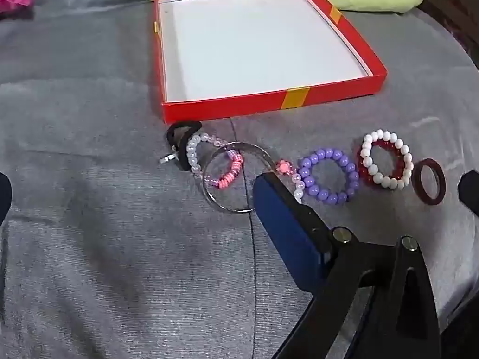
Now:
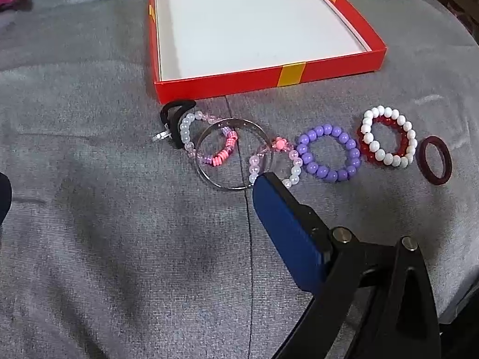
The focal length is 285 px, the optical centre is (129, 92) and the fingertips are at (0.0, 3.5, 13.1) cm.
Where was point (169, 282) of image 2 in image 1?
[177, 301]
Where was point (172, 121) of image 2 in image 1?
[179, 144]
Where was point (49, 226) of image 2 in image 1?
[57, 246]
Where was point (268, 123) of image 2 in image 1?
[272, 146]
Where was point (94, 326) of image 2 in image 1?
[103, 343]
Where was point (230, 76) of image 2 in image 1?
[236, 99]
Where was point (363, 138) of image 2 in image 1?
[362, 161]
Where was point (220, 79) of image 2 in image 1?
[226, 101]
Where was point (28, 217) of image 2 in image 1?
[35, 236]
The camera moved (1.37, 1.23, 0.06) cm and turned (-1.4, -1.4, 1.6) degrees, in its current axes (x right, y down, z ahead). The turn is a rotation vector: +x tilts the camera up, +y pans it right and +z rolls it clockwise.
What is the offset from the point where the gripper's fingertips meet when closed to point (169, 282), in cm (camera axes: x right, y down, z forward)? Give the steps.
In image 1: (177, 301)
Lens distortion: too large to triangulate
Depth: about 15.3 cm
Right of the camera: about 2.6 cm
Down from the camera: about 12.3 cm
From the fingertips = (right, down, depth) - fingertips = (2.6, 12.3, 15.3) - (0.0, 3.5, 13.1) = (2.6, 8.8, 2.2) cm
If I closed now, would that point be between the fingertips? no
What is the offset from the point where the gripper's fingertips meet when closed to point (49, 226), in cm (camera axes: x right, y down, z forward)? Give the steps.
In image 1: (57, 246)
Lens distortion: noticeable, but triangulation still works here
Corrected for the turn = (57, 246) rotated by (1.4, 1.4, -1.6) degrees = (69, 238)
Parallax in x = 69 - 49 = 20 px
Pixels from centre = 69 - 129 = -60 px
Depth = (focal length * move right - pixels from centre * move ahead) / parallax = (285 * 1.37 - (-60) * 0.06) / 20 = (390.45 - (-3.6)) / 20 = 394.05 / 20 = 19.7 cm
Right of the camera: about -6.2 cm
Down from the camera: about 10.3 cm
From the fingertips = (right, down, depth) - fingertips = (-6.2, 10.3, 19.7) - (0.0, 3.5, 13.1) = (-6.2, 6.8, 6.6) cm
If I closed now, would that point be between the fingertips? no
